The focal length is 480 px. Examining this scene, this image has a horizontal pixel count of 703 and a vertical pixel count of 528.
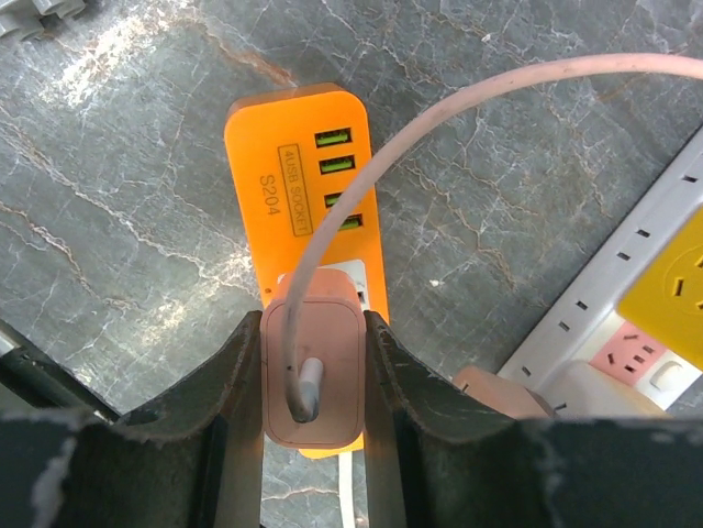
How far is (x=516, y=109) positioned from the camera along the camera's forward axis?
0.670 ft

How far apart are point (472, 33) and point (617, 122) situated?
8.1cm

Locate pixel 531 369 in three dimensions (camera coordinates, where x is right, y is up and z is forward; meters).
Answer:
(0.089, -0.052, 0.242)

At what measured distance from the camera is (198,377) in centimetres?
9.3

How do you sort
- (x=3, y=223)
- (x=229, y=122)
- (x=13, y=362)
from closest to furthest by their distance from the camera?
(x=229, y=122) < (x=3, y=223) < (x=13, y=362)

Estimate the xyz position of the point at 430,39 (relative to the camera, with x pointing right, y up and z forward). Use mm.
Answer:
(30, 87, 185)

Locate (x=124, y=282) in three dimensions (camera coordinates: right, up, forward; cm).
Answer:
(-9.7, -0.8, 19.7)

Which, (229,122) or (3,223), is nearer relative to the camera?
(229,122)

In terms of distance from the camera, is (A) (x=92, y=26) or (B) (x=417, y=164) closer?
(A) (x=92, y=26)

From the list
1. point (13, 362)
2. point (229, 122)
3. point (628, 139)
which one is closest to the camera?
point (229, 122)

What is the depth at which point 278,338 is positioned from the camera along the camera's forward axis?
127 mm

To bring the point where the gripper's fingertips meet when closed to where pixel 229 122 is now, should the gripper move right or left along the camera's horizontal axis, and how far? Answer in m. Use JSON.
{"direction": "left", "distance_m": 0.028}

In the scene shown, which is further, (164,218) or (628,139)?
(628,139)

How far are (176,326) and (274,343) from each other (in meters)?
0.102

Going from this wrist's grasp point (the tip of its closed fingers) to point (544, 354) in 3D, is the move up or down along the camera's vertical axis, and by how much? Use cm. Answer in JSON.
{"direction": "down", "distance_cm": 2.5}

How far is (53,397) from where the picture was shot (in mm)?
209

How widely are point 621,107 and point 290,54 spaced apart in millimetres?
146

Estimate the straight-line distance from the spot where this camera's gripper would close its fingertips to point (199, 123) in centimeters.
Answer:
9.2

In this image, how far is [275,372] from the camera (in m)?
0.127

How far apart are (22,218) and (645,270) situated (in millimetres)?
261

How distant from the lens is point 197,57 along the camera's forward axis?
0.557 ft

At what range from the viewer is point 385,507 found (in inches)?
3.46

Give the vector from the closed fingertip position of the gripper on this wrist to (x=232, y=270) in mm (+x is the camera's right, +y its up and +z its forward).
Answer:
(-41, 17, 57)

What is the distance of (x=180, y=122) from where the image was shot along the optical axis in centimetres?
17.7

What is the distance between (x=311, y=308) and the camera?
13.1cm

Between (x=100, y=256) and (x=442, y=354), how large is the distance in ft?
0.555

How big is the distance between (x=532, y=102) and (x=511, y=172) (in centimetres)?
3.0
